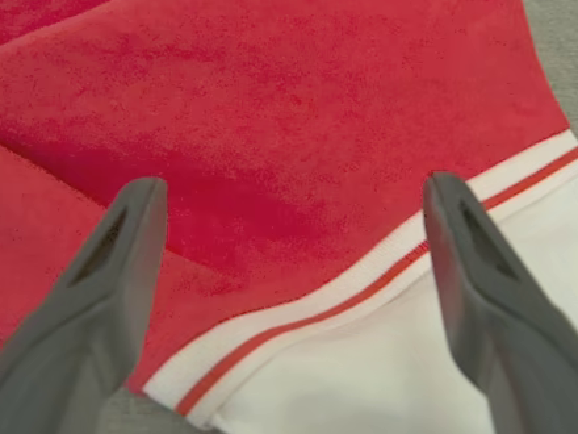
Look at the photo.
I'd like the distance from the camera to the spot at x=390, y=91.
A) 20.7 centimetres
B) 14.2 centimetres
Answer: A)
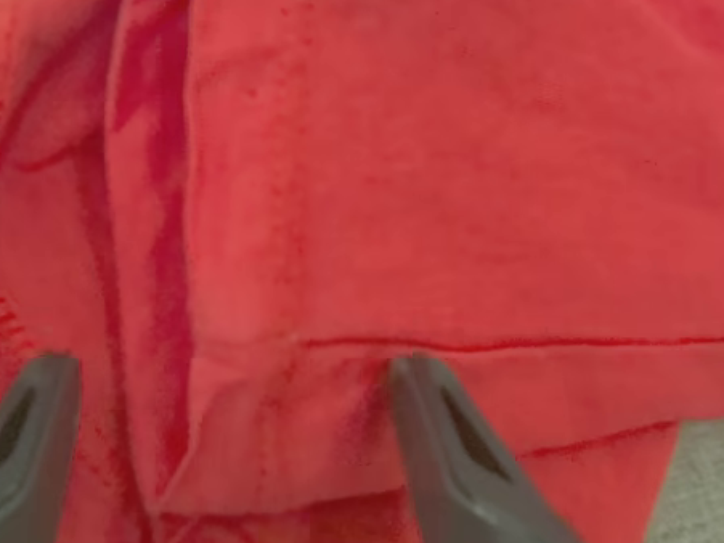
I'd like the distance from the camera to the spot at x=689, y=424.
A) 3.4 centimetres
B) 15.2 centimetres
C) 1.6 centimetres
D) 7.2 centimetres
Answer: B)
